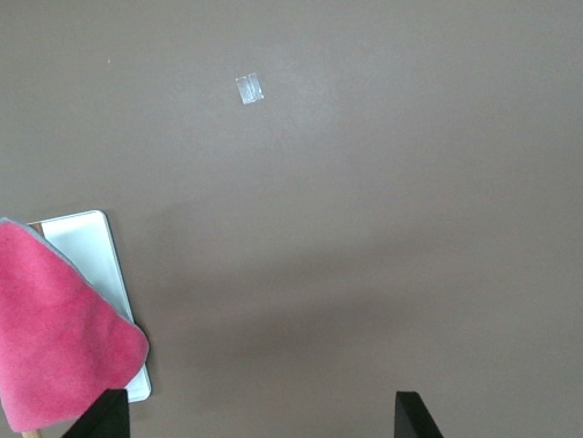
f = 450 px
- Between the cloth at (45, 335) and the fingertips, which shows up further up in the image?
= the cloth at (45, 335)
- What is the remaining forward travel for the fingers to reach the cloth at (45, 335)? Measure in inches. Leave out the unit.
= 10.1
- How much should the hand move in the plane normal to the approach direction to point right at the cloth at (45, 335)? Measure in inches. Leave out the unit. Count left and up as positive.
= (8.9, -2.4)
